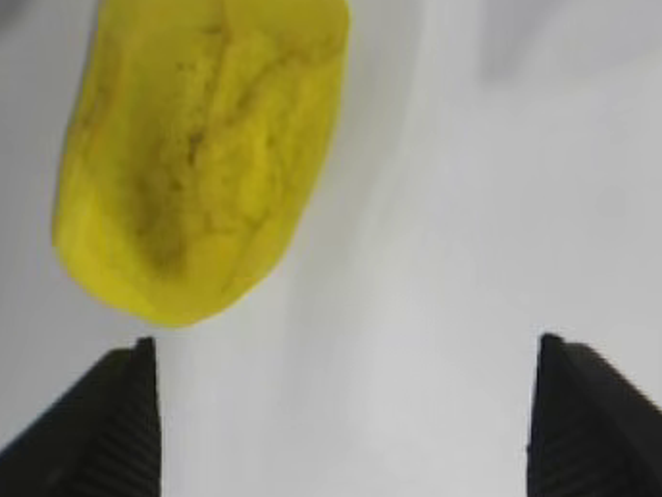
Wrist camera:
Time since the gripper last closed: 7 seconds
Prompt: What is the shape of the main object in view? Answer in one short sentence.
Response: It is elongated with a rounded lower end.

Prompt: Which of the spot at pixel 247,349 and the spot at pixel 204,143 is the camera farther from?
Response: The spot at pixel 247,349 lies farther out.

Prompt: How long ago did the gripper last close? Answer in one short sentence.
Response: The gripper last closed 7 seconds ago.

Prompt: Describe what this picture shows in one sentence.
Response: A blurry close-up shows a yellow object with brownish marks on a whitish surface, with two dark gripper fingers at the bottom edge.

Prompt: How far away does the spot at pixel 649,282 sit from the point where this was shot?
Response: Depth: 18.0 cm.

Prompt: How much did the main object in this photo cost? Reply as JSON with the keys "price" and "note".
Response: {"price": null, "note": "The price can't be told from the photo."}

